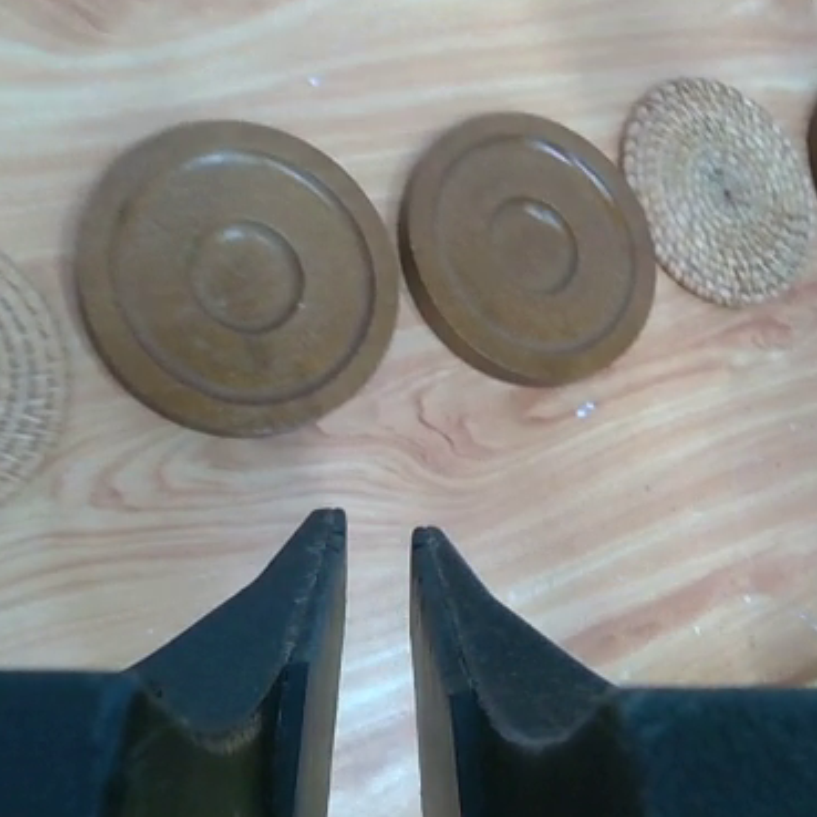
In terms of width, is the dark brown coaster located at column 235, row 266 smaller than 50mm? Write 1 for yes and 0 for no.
0
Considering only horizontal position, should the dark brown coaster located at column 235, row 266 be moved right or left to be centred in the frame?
right
